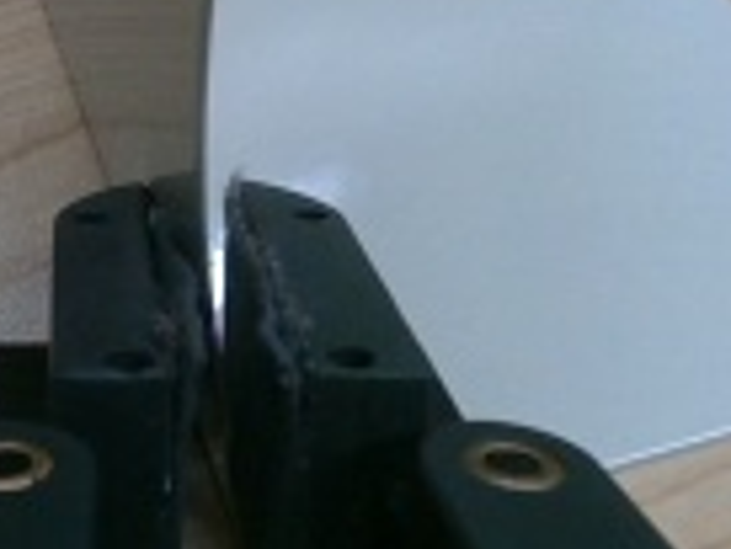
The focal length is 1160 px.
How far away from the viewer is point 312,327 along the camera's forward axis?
3.19 inches

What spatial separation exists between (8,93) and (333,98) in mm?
36

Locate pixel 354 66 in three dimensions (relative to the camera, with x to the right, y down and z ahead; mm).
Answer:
(-2, -23, 130)

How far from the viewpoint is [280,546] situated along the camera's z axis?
7.9cm

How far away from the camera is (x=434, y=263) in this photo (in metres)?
0.114

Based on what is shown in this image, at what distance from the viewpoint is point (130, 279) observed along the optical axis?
0.085m

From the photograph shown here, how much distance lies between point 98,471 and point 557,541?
2.8 cm

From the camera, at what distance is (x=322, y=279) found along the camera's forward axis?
88 mm

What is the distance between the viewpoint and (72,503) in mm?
65

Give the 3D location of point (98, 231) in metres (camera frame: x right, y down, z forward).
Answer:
(-0.021, -0.003, 0.091)

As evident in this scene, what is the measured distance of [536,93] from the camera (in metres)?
0.135

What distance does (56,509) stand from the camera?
2.52 inches

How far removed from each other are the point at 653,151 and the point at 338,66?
0.112 feet

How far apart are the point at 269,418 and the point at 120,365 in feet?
0.037

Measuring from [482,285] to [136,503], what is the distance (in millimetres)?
49

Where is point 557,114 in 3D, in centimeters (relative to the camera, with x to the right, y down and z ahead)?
(2.0, -1.7, 13.4)

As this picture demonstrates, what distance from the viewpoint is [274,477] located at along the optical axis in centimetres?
8.0
